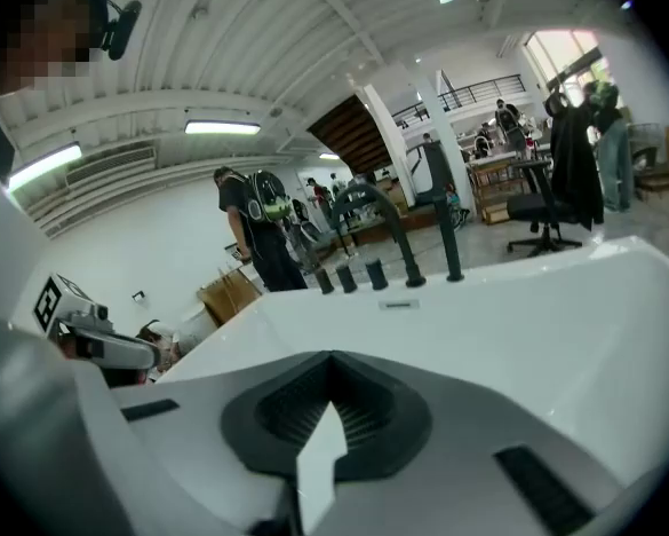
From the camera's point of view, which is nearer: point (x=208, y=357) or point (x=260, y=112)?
point (x=208, y=357)

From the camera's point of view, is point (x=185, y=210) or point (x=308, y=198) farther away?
point (x=308, y=198)

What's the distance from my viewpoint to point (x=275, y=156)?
3.28 metres

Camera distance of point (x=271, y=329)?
0.78 metres

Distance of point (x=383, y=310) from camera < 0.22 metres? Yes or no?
no

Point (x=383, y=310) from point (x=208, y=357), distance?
0.71 metres

